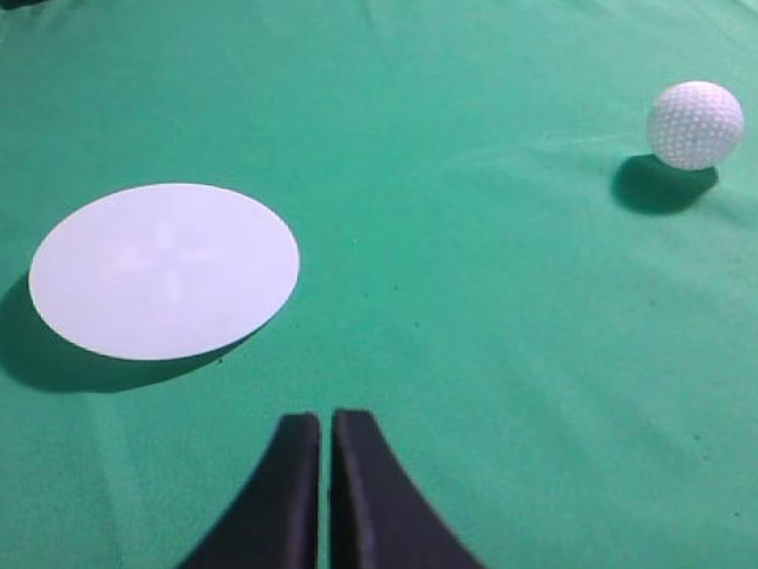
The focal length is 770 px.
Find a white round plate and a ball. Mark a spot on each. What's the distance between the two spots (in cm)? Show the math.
White round plate: at (165, 271), depth ≈ 34.9 cm
Ball: at (695, 121), depth ≈ 34.1 cm
Difference across the image ≈ 24.2 cm
Depth difference = 34.9 − 34.1 = 0.8 cm
Total distance = √(difference across the image² + depth difference²) = √(24.2² + 0.8²) = 24.2 cm
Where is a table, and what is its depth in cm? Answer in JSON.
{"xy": [472, 310], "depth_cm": 31.4}
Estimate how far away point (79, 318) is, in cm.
32.5
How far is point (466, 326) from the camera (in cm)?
30.8
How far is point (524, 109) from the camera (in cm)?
42.8
